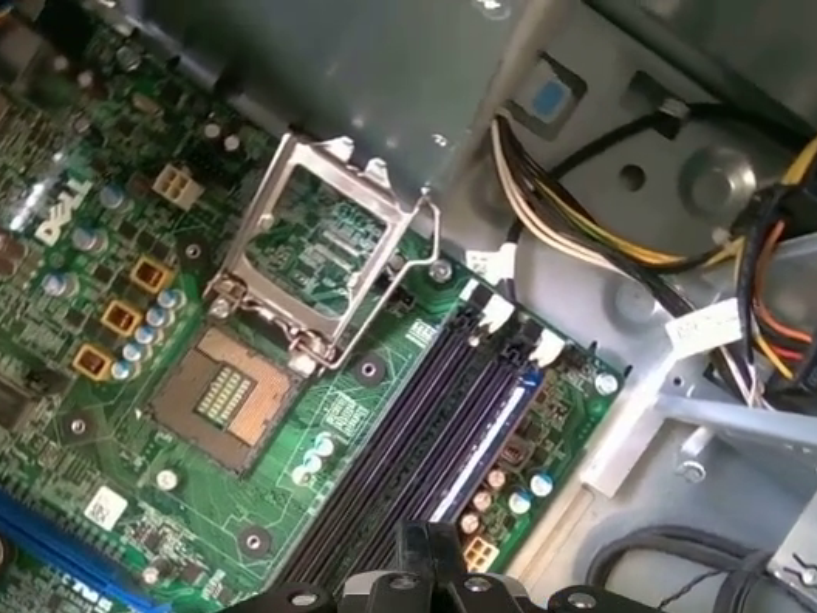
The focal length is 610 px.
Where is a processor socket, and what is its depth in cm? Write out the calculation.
Position in the image: (229, 389)
Endpoints: (176, 367), (275, 430)
Span in the image = √((275 − 176)² + (430 − 367)²) = 117 px
True span ≈ 4.1 cm
Distance = focal length × true span ÷ span in the image = 610 × 4.1 ÷ 117 = 21.4 cm
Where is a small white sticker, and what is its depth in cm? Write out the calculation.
Position in the image: (109, 505)
Endpoints: (96, 523), (116, 492)
Span in the image = √((116 − 96)² + (523 − 492)²) = 37 px
True span ≈ 1.4 cm
Distance = focal length × true span ÷ span in the image = 610 × 1.4 ÷ 37 = 23.1 cm
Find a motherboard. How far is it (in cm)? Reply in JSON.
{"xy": [353, 420], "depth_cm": 21.9}
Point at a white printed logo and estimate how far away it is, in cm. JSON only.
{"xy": [62, 203], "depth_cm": 21.3}
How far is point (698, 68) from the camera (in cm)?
21.9
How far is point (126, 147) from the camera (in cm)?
21.3
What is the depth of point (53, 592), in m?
0.220
